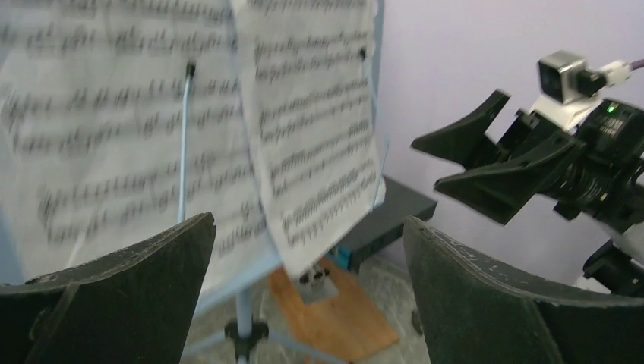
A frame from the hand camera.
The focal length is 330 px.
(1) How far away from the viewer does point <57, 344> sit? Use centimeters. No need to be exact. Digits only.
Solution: 6
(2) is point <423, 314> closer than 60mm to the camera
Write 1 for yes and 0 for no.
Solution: 0
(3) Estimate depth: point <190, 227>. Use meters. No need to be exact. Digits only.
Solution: 0.12
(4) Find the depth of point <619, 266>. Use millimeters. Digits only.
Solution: 538
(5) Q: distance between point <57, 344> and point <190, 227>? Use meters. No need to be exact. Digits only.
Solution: 0.06
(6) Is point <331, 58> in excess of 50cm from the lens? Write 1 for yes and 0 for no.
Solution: 0
